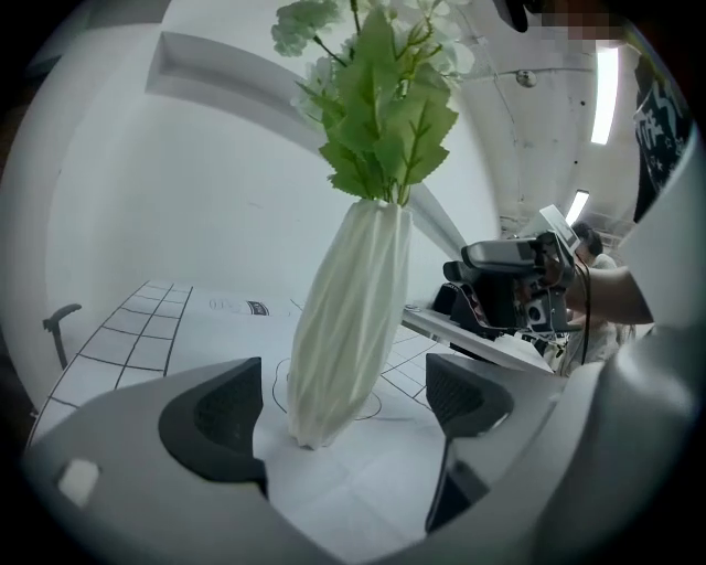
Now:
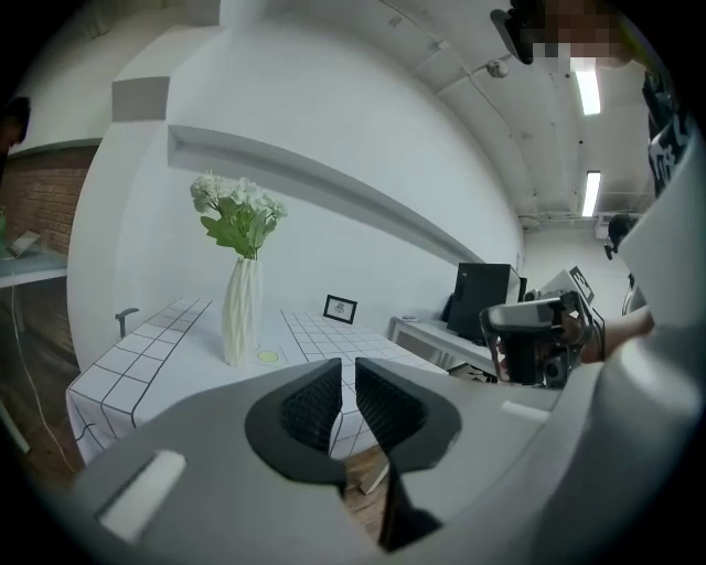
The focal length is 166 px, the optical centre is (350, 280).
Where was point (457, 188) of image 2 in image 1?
[463, 180]
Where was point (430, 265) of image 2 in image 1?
[430, 253]
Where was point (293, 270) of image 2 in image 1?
[301, 247]
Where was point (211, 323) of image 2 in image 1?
[205, 337]
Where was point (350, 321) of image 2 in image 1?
hidden
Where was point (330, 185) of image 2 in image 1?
hidden
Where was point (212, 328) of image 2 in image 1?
[211, 348]
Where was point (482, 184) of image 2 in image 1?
[479, 181]
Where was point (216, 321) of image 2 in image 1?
[212, 331]
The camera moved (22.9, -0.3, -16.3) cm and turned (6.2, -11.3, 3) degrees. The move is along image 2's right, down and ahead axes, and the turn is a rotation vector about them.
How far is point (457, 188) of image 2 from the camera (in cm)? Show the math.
In image 1: (463, 180)
Lens distortion: too large to triangulate
Depth by eye: about 122.7 cm
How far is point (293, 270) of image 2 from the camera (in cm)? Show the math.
In image 1: (301, 247)
Lens distortion: small
Without the rotation = (301, 247) rotated by (-6.2, 11.3, -3) degrees = (334, 268)
Parallax in x = 334 - 293 = 41 px
Pixels from centre = 334 - 350 = -16 px
Depth = (focal length * move right - pixels from centre * move ahead) / parallax = (166 * 22.9 - (-16) * (-16.3)) / 41 = (3801.4 - 260.8) / 41 = 3540.6 / 41 = 86.4 cm
